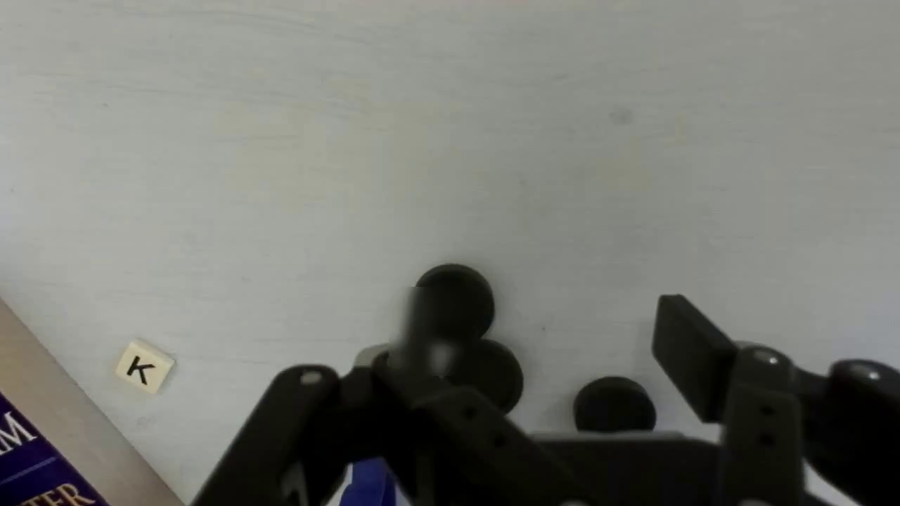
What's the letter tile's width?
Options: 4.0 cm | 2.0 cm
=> 2.0 cm
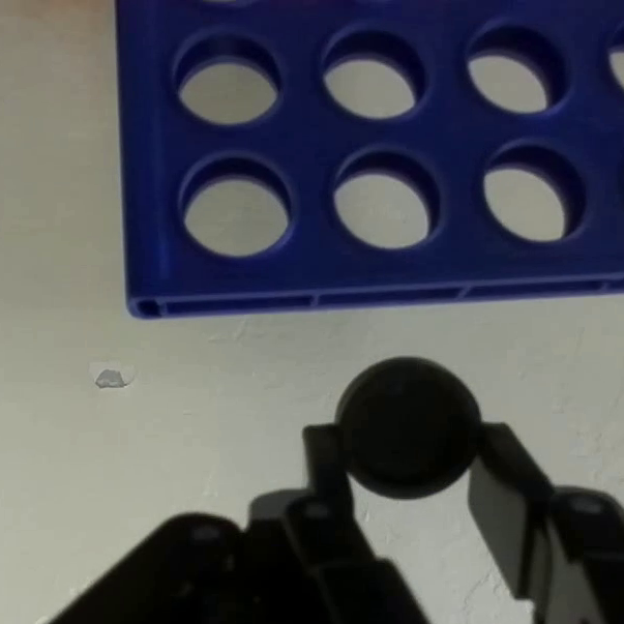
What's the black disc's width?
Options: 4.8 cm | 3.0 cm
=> 3.0 cm
